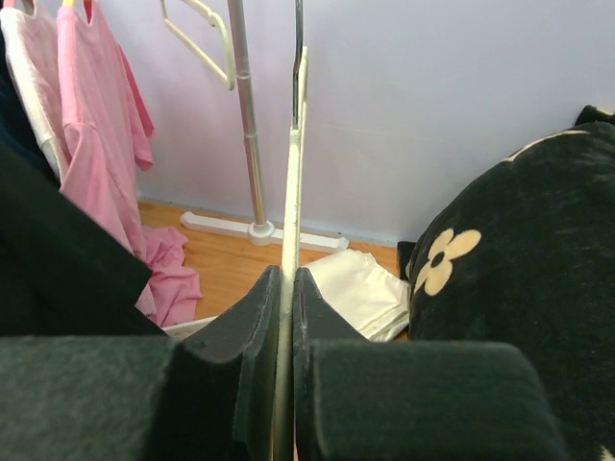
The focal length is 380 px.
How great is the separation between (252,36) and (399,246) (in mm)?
501

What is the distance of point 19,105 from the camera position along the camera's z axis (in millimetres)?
357

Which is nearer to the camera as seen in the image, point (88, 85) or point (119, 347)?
point (119, 347)

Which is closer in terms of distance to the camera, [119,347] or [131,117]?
[119,347]

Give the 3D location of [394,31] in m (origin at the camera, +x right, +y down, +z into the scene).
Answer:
(0.145, -0.318, 0.599)

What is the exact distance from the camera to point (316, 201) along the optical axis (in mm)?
832

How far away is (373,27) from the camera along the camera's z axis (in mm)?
605

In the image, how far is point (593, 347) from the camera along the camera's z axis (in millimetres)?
256

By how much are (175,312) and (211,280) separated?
0.320 feet

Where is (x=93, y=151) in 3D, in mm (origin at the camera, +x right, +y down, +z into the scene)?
(-204, -74, 358)

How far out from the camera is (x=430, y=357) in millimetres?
33

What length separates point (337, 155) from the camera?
29.61 inches

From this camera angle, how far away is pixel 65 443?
2.9 cm

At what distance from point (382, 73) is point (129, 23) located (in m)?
0.496

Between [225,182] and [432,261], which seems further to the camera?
[225,182]

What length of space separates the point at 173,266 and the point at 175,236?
0.103 metres

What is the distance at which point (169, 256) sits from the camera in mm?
738
